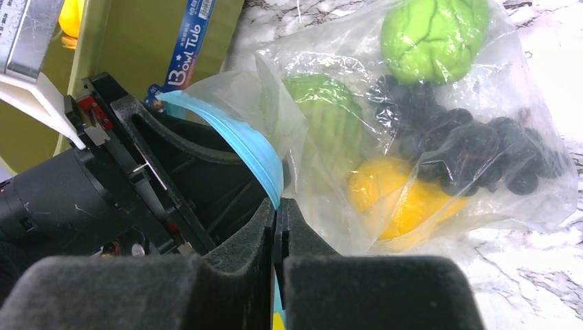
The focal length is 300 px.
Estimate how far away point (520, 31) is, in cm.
21.5
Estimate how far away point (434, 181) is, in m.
0.215
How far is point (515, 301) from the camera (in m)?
0.232
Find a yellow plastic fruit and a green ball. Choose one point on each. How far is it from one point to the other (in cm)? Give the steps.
Yellow plastic fruit: pixel (377, 187), depth ≈ 23.0 cm
Green ball: pixel (434, 29), depth ≈ 19.1 cm
Difference across the image ≈ 10.8 cm
Depth difference = 23.0 - 19.1 = 3.9 cm
Distance = √(difference across the image² + depth difference²) = √(10.8² + 3.9²) = 11.5 cm
